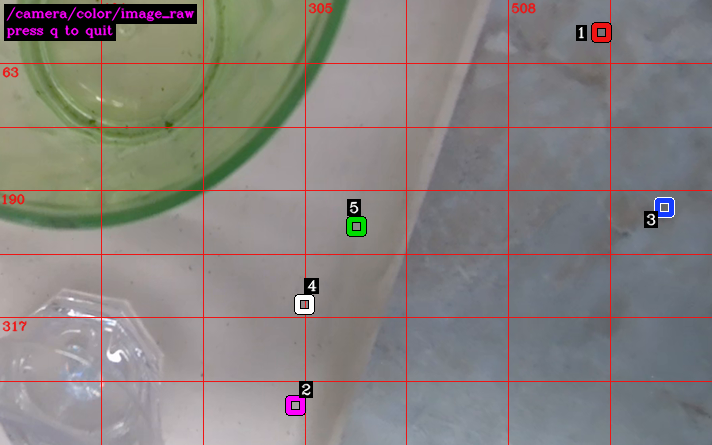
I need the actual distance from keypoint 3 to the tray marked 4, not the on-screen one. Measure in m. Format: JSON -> {"value_m": 0.101}
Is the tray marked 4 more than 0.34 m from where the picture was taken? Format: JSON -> {"value": false}
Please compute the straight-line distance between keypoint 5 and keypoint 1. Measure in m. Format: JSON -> {"value_m": 0.078}
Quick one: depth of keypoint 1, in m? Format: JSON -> {"value_m": 0.172}
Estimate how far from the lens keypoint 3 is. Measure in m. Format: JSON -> {"value_m": 0.186}
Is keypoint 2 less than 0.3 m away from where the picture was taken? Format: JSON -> {"value": true}
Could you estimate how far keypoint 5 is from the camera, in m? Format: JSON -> {"value_m": 0.157}
